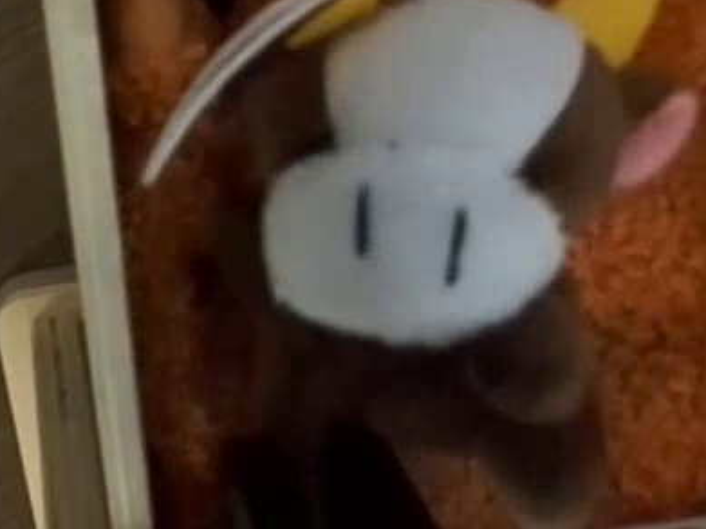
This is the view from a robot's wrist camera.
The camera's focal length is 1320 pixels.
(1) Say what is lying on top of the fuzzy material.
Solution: A brown and white plush animal is lying on top of it.
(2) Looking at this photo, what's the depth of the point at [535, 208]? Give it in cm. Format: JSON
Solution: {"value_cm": 16.5}
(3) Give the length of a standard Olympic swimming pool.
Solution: 50 metres
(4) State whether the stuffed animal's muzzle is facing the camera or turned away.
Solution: Facing the camera
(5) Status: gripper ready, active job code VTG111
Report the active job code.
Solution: VTG111
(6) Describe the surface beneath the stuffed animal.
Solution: It is a textured, orange-red surface that looks like carpet.
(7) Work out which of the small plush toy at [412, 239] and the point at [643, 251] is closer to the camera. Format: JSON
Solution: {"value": "small plush toy at [412, 239]"}
